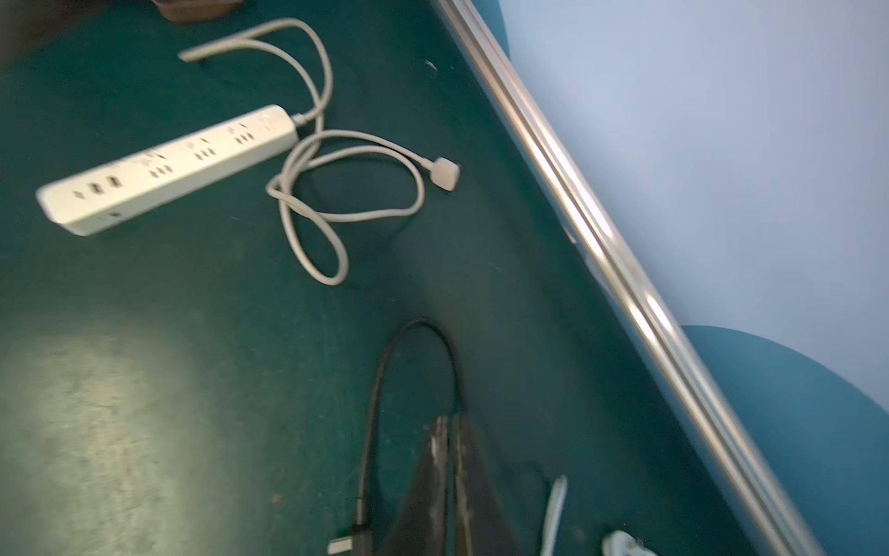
is the white plug at <100, 198> more right than the gripper fingers
(A) No
(B) Yes
A
How far must the end effector move forward until its tips are level with the white plug at <100, 198>?
(A) 22.1 cm
(B) 11.3 cm
A
